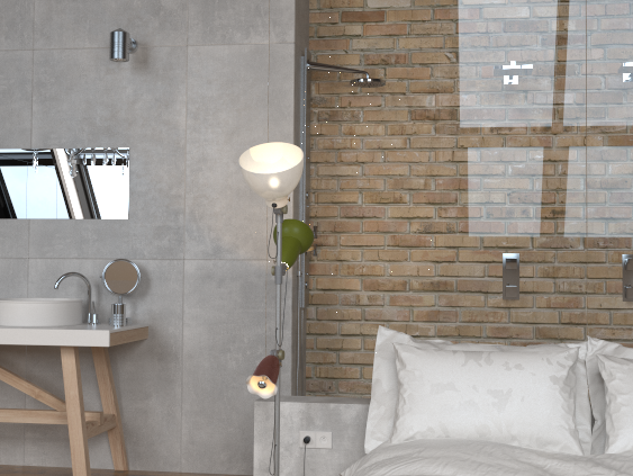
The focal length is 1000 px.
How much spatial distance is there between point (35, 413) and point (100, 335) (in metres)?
0.68

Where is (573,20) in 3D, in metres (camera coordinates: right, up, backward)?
(1.12, 0.95, -4.32)

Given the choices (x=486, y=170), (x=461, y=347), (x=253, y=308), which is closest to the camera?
(x=461, y=347)

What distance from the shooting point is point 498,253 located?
4345mm

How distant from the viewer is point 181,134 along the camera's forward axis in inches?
207

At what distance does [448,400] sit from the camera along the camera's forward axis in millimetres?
3753

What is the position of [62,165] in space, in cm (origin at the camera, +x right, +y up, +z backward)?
(-136, 39, -535)

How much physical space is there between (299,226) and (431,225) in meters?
0.59

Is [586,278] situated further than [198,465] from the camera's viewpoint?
No

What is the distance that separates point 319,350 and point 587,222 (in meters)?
1.30

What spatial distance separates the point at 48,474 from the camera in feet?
16.8

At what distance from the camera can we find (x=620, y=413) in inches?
145

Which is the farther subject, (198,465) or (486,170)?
(198,465)

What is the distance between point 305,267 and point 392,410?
84cm

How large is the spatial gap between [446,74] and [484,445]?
1680mm

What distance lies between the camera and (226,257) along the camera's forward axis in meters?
5.20

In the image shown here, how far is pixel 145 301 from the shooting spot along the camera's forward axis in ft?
17.3

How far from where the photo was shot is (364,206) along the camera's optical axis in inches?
175

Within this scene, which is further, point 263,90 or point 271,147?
point 263,90

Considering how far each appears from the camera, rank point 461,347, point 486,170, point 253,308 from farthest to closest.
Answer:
point 253,308 → point 486,170 → point 461,347

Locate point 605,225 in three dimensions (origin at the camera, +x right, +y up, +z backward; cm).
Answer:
(124, 5, -427)

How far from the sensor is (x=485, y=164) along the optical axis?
4.36 metres

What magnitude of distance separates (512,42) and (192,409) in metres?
2.46
